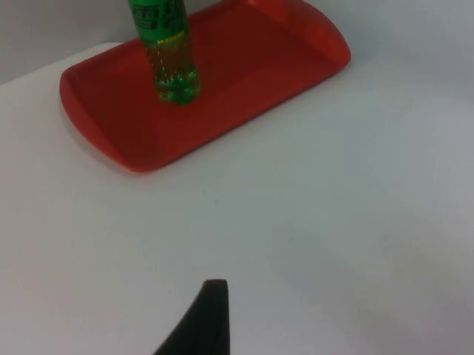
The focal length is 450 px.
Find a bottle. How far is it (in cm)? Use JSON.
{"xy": [161, 25], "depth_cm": 51.3}
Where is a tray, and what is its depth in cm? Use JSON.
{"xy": [262, 51], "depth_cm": 67.1}
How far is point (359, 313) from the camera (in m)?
0.407
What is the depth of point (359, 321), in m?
0.403
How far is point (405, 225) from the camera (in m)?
0.462
